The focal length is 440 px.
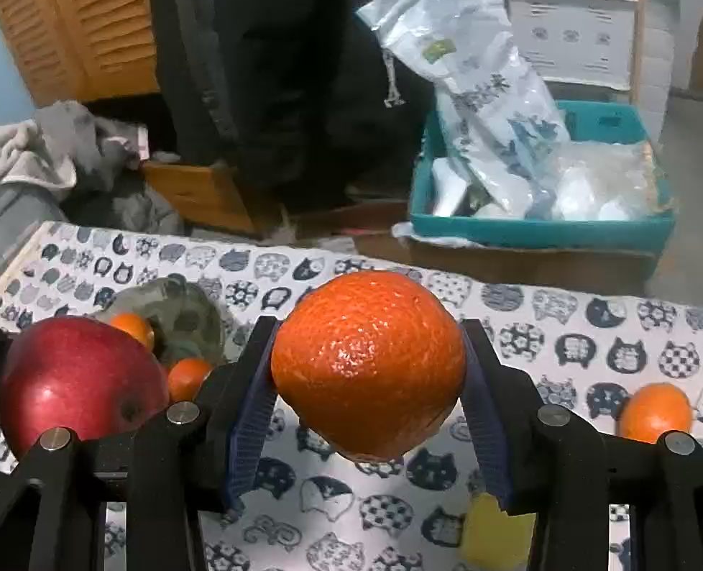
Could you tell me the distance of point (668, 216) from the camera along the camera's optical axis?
0.441 metres

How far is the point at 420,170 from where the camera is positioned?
1.937ft

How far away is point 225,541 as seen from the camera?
11.86 inches

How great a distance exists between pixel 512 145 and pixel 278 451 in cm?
45.2

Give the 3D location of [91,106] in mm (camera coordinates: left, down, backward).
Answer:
(718, -459, -988)

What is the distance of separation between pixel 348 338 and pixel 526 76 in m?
0.627

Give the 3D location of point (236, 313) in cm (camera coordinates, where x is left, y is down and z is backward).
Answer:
(12.8, 3.3, -48.5)

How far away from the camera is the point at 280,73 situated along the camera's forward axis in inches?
22.55

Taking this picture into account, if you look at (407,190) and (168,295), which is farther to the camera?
(407,190)

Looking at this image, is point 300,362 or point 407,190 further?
point 407,190

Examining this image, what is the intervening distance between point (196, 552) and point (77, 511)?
2.6cm

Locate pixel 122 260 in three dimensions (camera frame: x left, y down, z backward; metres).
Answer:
(0.327, -0.026, -0.575)

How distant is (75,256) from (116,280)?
0.406ft

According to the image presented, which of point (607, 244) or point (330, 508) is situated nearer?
point (330, 508)

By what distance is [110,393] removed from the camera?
5.31 inches

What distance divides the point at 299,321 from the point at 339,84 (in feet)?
2.057

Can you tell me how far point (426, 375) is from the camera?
0.093 meters

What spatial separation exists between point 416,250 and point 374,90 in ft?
0.822

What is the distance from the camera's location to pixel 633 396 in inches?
11.74

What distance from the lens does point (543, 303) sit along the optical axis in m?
0.388

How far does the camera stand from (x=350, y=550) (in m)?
0.305

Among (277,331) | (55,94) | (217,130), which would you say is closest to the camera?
(277,331)

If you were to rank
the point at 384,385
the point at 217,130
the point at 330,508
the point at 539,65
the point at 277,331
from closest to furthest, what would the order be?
the point at 384,385 → the point at 277,331 → the point at 330,508 → the point at 539,65 → the point at 217,130
